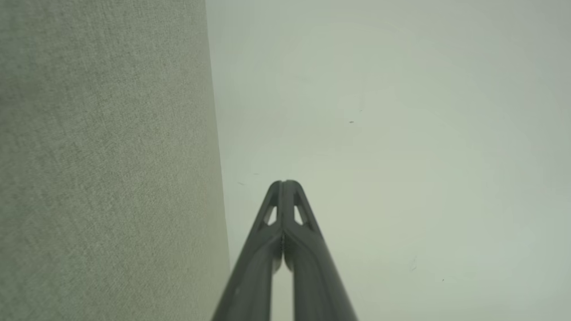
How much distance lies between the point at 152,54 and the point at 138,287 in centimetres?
16.9

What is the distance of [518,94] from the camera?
0.52m

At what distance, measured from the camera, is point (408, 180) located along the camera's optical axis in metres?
0.63

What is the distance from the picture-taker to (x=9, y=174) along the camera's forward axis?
0.340 ft

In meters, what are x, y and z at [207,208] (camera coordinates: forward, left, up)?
(0.338, 0.097, -0.060)

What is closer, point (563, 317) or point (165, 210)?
point (165, 210)

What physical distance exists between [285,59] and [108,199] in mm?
433

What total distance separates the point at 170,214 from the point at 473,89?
0.56 meters

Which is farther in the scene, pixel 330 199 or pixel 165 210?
pixel 330 199

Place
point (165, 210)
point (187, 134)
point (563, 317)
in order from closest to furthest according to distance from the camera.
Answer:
point (165, 210)
point (187, 134)
point (563, 317)

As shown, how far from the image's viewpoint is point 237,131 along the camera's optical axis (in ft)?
1.98

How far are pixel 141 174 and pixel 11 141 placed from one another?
0.09 meters

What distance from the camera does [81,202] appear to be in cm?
14.1

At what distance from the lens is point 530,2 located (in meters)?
0.45

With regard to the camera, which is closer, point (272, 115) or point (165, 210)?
point (165, 210)

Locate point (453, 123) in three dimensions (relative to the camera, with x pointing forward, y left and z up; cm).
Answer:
(55.6, -33.2, 7.3)

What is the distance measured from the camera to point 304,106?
565mm

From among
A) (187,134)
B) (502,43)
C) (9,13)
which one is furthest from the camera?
(502,43)

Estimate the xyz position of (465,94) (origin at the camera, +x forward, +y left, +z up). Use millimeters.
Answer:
(527, -339, 125)

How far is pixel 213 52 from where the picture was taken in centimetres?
52.1

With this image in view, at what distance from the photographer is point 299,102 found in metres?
0.56

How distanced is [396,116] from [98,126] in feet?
1.73
